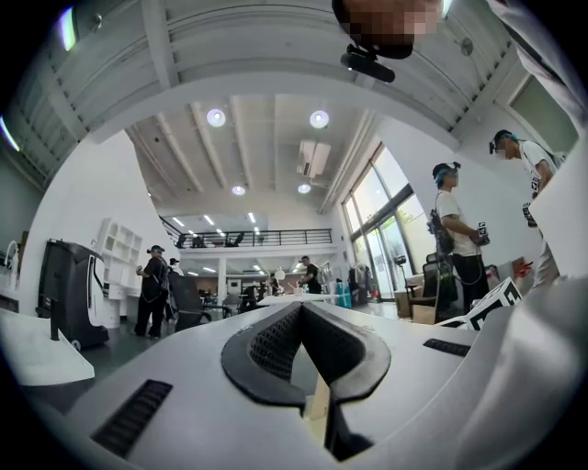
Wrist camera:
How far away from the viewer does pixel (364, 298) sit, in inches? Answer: Approximately 154.6in.
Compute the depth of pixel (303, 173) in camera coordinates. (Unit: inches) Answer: Approximately 180.5in.
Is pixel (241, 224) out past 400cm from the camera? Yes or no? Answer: Yes.
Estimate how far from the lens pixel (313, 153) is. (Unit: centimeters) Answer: Approximately 430.4cm.
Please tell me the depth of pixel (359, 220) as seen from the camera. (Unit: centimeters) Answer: Approximately 479.1cm.
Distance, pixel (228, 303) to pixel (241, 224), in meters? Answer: Approximately 4.243m.
